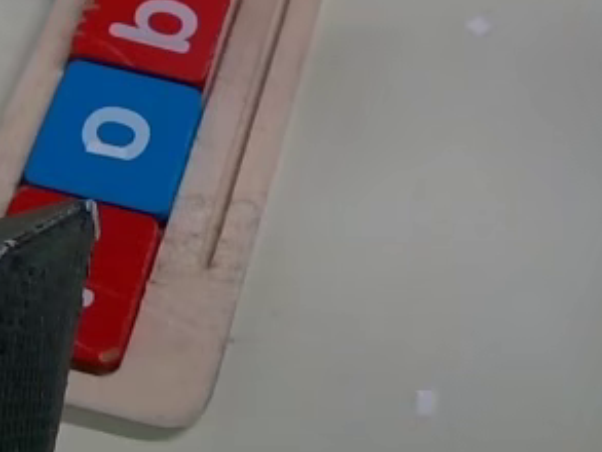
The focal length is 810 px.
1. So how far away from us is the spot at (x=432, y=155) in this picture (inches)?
7.2 inches
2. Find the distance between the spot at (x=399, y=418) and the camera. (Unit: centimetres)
16.3 centimetres
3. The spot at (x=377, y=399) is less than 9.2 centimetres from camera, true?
no
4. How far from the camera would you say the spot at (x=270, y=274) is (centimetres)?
17.1 centimetres
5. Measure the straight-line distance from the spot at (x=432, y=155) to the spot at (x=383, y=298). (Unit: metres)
0.036 metres
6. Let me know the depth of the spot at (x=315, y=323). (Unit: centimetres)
16.8 centimetres
